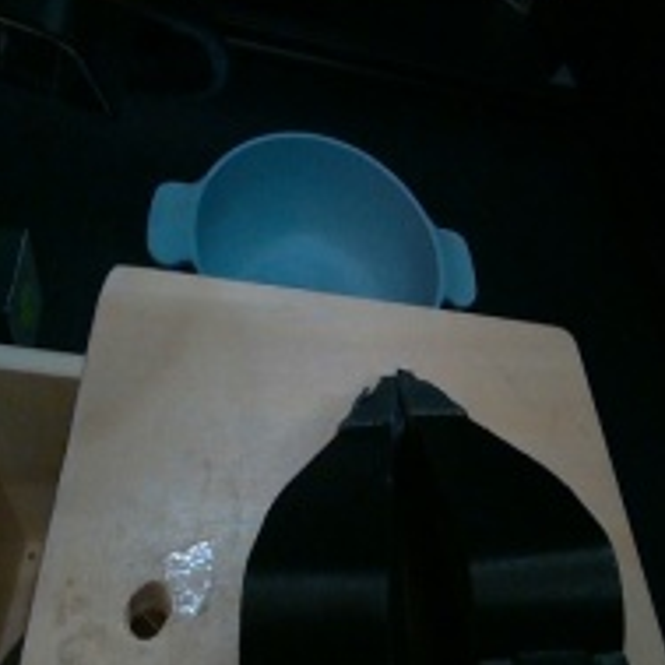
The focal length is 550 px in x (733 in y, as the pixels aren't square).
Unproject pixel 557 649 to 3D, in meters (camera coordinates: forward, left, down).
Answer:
(0.069, -0.029, 0.031)

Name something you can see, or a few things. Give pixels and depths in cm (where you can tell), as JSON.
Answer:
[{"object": "pale wooden box", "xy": [272, 473], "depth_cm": 14.5}, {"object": "blue-grey bowl", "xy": [297, 226]}]

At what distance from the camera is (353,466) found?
0.10m

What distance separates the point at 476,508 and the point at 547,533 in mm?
11

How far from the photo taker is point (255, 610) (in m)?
0.07

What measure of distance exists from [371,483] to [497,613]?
2.8 centimetres

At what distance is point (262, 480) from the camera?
14.4cm

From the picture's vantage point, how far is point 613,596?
6.9 centimetres

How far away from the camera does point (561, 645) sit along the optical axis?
0.227 feet

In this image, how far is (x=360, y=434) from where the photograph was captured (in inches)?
4.26

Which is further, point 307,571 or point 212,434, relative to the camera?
point 212,434

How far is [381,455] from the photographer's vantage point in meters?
0.10

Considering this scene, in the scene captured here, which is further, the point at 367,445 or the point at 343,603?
the point at 367,445

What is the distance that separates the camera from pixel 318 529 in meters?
0.08

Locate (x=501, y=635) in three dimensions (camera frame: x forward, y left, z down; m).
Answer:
(0.070, -0.022, 0.030)
